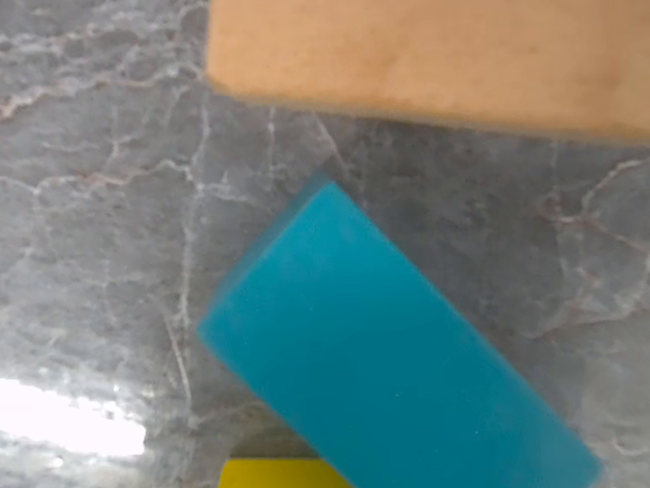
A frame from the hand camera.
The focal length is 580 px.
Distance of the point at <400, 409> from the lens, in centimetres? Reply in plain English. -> Measured from the camera, the point at <400, 409> is 7.2 cm away.
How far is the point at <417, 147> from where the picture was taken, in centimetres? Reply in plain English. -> Seen from the camera, the point at <417, 147> lies at a depth of 9.2 cm.
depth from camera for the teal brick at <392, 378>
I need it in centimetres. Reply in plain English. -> The teal brick at <392, 378> lies at roughly 7.1 cm from the camera.
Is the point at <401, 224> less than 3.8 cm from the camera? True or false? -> false
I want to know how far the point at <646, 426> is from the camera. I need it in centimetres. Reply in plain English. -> The camera is separated from the point at <646, 426> by 10.2 cm.
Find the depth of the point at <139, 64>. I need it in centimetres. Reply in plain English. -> The camera is separated from the point at <139, 64> by 8.7 cm.
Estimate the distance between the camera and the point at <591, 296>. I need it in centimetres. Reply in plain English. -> From the viewpoint of this photo, the point at <591, 296> is 9.8 cm away.
